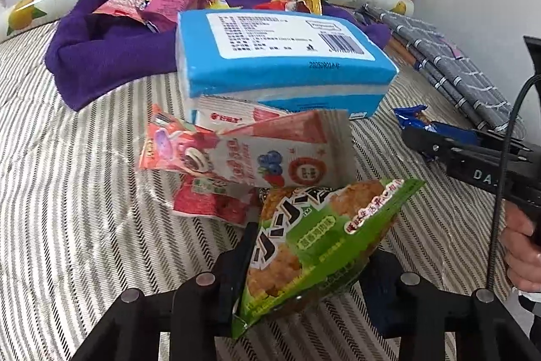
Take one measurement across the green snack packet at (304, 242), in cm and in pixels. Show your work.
Physical span: about 4.2 cm
Edge pixels: (261, 212), (356, 279)
Span in the image = sqrt((356 - 261)^2 + (279 - 212)^2) = 116 px
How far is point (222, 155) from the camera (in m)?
0.10
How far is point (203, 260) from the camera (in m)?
0.12
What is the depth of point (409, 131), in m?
0.21
